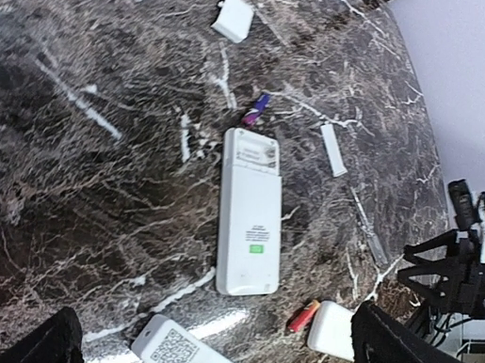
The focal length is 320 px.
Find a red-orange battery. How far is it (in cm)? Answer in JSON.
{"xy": [300, 320], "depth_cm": 27.1}
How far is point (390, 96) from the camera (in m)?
0.516
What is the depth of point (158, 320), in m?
0.194
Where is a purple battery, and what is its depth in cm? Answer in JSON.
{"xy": [249, 119], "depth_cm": 28.6}
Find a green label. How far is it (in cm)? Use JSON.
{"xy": [254, 248], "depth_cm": 24.6}
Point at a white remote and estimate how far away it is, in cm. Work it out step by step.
Position in the image: (250, 182)
Edges: (247, 294), (252, 132)
Span in pixels = √((252 - 247)² + (294 - 132)²) = 162 px
Actual span ≈ 13.4 cm
Depth = focal length · actual span / span in pixels = 320 · 13.4 / 162 = 26.5 cm
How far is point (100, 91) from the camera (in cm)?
22.2
